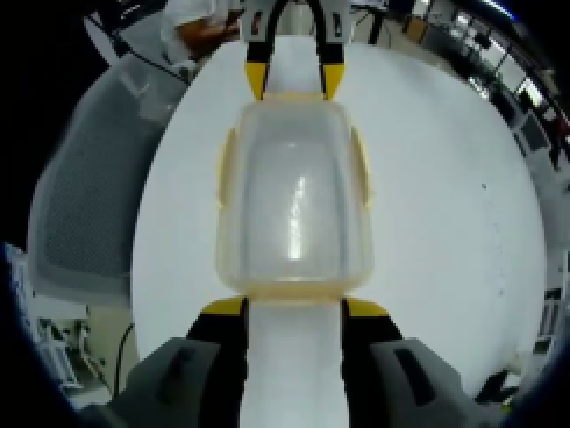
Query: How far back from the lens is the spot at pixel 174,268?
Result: around 18 cm
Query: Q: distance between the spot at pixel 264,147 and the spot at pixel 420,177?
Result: around 21 cm
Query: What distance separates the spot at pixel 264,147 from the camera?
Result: around 20 cm
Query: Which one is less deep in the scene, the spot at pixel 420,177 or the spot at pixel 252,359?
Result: the spot at pixel 252,359
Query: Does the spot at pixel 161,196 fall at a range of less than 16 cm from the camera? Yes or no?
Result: no
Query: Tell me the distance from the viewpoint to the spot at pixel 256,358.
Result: around 15 cm
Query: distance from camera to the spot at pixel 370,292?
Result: around 17 cm
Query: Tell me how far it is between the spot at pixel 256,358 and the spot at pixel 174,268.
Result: around 14 cm
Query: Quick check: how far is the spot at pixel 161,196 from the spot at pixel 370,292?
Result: around 28 cm
